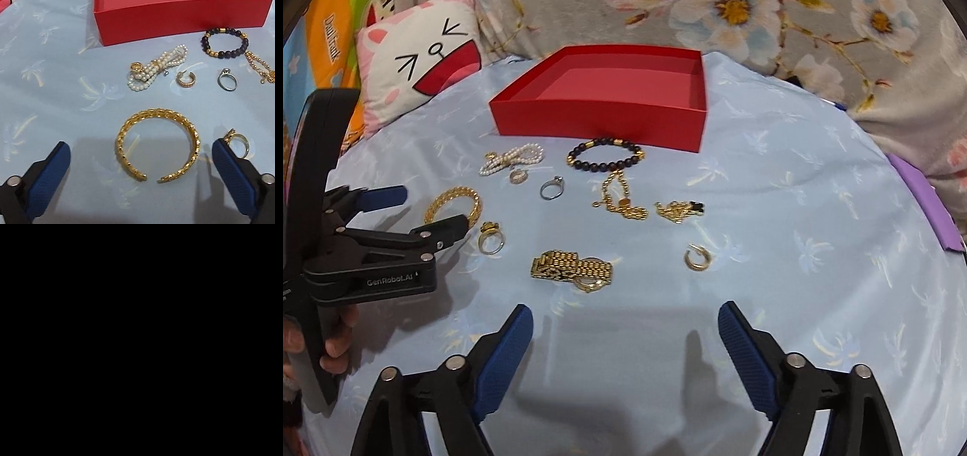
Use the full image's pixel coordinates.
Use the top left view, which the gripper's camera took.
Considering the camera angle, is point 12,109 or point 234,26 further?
point 234,26

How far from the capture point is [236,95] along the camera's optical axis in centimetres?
15.2

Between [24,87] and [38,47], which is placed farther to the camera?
[38,47]

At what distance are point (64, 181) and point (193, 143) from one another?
0.100 meters

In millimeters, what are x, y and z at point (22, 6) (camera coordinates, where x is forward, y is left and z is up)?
(317, 273, 235)

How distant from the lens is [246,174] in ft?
0.242

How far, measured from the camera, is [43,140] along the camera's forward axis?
145mm

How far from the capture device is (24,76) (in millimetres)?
196

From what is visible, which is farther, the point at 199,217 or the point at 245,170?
the point at 199,217

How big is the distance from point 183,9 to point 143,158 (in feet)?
0.528

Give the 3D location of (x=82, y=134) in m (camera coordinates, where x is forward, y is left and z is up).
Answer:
(0.146, 0.045, -0.019)

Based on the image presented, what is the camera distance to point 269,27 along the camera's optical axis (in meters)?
0.210

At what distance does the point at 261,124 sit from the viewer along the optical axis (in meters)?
0.132

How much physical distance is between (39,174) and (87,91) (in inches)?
4.19

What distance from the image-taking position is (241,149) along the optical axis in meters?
0.124

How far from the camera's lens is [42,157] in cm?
13.6

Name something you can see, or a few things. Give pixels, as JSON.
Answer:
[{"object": "dark bead bracelet", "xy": [224, 43]}, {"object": "silver ring", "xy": [227, 81]}, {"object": "gold chain", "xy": [269, 72]}, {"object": "open gold bangle", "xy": [157, 144]}, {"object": "gold ring", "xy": [238, 144]}, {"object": "pearl strand", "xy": [157, 70]}]

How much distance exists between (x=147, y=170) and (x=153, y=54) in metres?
0.123
